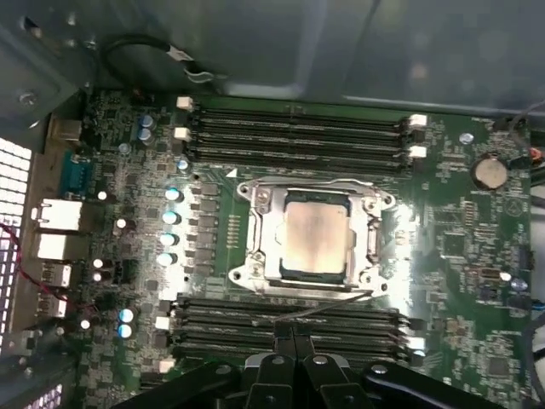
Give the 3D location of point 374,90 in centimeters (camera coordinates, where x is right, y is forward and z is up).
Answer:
(6.5, 21.0, 7.3)

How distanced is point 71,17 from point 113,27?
18 millimetres

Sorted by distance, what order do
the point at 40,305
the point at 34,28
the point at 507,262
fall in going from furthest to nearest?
the point at 507,262
the point at 40,305
the point at 34,28

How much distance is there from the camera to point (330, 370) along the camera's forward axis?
109mm

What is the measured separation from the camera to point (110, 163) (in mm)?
223

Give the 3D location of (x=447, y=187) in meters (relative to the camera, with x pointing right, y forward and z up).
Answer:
(0.117, 0.223, 0.014)

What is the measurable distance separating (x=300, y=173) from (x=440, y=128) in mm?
101

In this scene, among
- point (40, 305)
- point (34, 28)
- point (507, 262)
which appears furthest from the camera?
point (507, 262)

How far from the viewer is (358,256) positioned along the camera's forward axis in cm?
21.1

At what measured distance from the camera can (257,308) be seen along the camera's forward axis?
211 millimetres

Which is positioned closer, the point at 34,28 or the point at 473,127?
the point at 34,28

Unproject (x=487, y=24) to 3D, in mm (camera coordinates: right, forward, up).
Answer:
(94, 145, 80)

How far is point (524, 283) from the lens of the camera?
0.702 feet

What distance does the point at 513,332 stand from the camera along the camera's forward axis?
213mm

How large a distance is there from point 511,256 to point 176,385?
0.727 feet

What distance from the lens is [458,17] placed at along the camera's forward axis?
0.142 metres

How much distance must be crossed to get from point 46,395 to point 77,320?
0.136ft

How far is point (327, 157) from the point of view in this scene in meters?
0.224

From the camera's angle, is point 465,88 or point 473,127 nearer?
point 465,88

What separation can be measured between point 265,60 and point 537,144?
0.674ft

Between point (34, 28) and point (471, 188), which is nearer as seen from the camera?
point (34, 28)

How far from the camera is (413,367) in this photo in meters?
0.209

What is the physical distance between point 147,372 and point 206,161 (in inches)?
5.40
